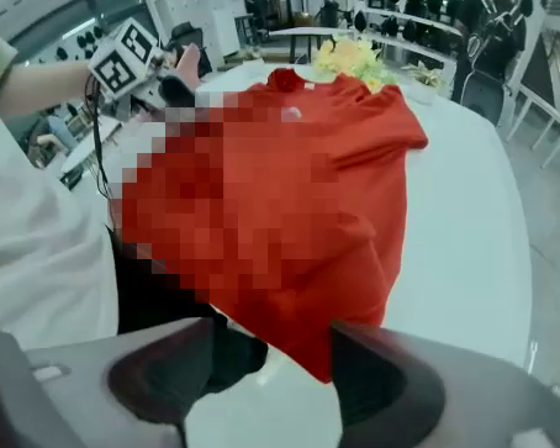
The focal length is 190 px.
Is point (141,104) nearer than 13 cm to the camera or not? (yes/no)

no

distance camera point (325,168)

The depth is 22.0 cm.

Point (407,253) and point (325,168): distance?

Best guess: 13.2 cm.

